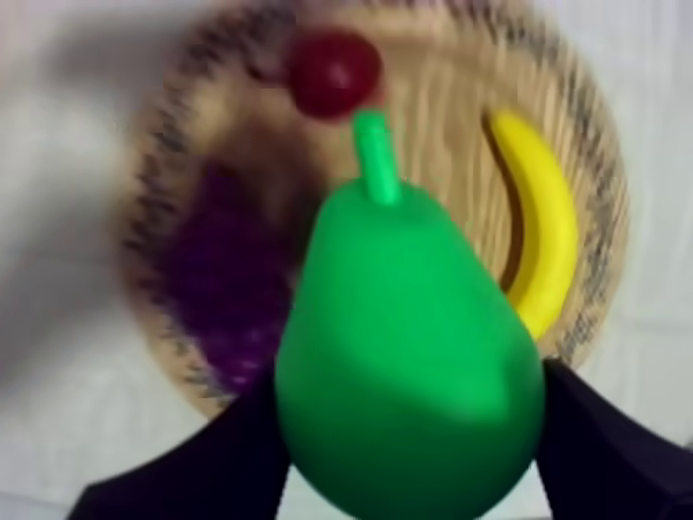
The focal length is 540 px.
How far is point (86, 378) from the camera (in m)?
0.297
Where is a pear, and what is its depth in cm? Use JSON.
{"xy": [450, 457], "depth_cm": 9.8}
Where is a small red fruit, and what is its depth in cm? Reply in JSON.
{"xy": [334, 60], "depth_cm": 25.5}
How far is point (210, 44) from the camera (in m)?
0.269
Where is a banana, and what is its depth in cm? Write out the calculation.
Location: (537, 295)
Edges: (527, 123), (550, 326)
Apparent size = sqrt((550 - 527)**2 + (326 - 123)**2) = 204 px
Actual size ~ 12.5 cm
Distance = focal length * actual size / apparent size = 540 * 12.5 / 204 = 33.1 cm
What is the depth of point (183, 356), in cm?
29.9
